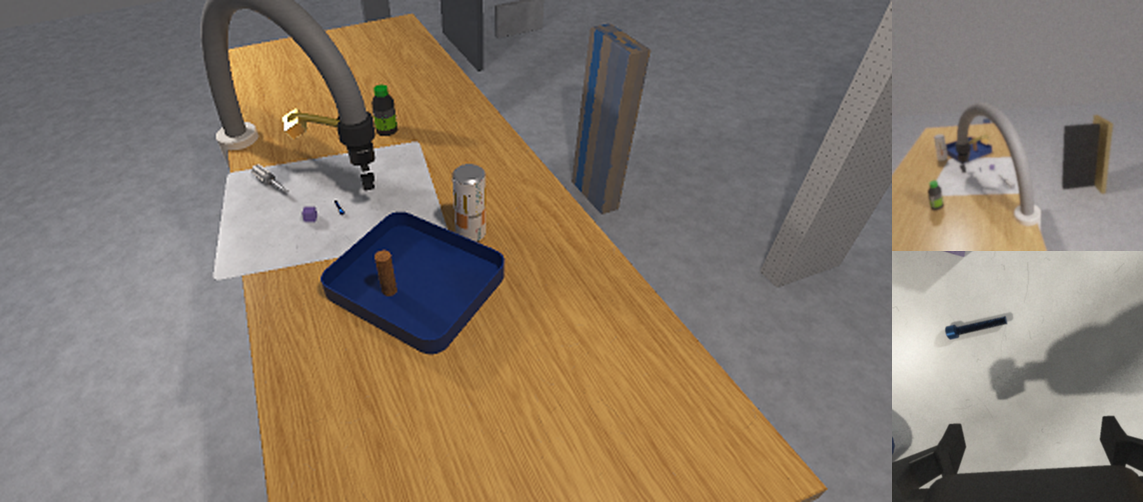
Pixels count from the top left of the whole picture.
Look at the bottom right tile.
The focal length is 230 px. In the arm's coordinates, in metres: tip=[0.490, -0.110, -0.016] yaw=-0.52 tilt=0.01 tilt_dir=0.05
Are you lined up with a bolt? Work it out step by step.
Bolt: at (973, 327)
Where the gripper would land: (1030, 399)
Gap right in the image ≈ -0.037 m
Gap up in the image ≈ 0.062 m
Image right, in the arm's axes = (cos(yaw), sin(yaw)) = (cos(-0.52), sin(-0.52)) = (0.868, -0.497)
Image up, in the arm's axes = (-sin(yaw), cos(yaw)) = (0.497, 0.868)
Move = gap right × image right + gap up × image up = -0.037 × (0.868, -0.497) + 0.062 × (0.497, 0.868) = (-0.001, 0.072) m
Goal = tip + move = (0.490, -0.110) + (-0.001, 0.072) = (0.489, -0.038) m
Distance to move = √((-0.001)² + 0.072²) = 0.072 m
Lined up (within 0.02 m)? 0.072 ≥ 0.02, so no
